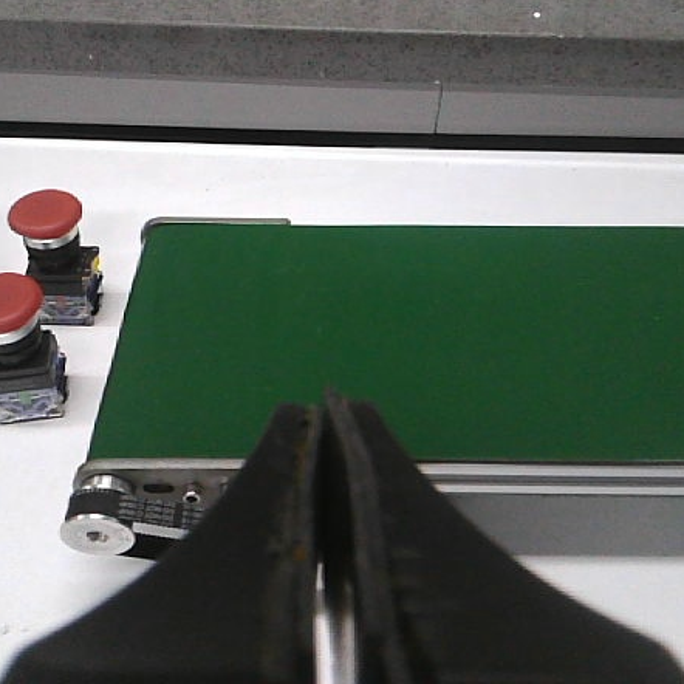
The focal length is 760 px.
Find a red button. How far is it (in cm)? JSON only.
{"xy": [44, 215], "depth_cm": 40.2}
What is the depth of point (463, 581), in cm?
7.0
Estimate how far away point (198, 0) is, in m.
0.56
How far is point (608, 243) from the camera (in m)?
0.40
